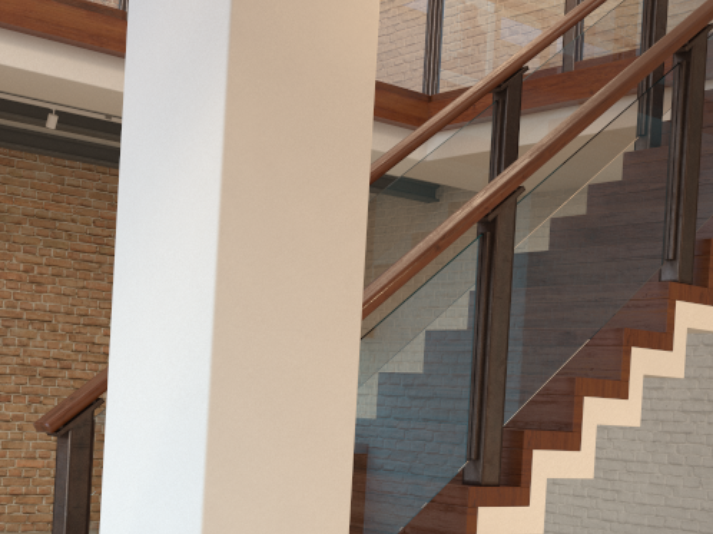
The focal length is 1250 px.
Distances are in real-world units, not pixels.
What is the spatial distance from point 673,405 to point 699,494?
0.64m

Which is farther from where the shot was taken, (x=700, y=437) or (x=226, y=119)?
(x=700, y=437)

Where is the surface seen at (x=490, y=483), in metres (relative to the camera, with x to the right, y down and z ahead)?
(0.43, 0.70, 4.04)

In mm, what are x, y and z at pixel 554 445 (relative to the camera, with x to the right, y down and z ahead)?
(670, 609, 4249)

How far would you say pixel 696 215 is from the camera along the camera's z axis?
485 cm

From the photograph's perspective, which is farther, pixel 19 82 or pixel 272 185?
pixel 19 82

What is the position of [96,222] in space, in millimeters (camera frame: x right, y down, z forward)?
(-2145, -364, 10289)

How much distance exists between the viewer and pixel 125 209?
10.2 ft

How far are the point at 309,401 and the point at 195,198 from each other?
1.80 feet

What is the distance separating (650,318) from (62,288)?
6326 mm

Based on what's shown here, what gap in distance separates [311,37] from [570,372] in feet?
6.88

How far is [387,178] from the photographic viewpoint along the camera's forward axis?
33.7 feet

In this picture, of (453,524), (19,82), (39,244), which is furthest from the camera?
(39,244)

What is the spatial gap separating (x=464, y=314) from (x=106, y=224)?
677 cm

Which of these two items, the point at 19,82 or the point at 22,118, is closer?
the point at 19,82

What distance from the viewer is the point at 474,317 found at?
161 inches

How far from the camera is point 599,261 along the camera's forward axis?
451cm

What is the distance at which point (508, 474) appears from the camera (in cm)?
417

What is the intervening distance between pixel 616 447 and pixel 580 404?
4.85m

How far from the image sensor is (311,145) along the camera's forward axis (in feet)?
9.85

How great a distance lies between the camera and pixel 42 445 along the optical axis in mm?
9821

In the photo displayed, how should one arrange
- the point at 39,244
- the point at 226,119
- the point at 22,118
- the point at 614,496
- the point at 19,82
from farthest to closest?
the point at 39,244 → the point at 614,496 → the point at 22,118 → the point at 19,82 → the point at 226,119

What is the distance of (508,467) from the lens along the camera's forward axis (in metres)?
4.17
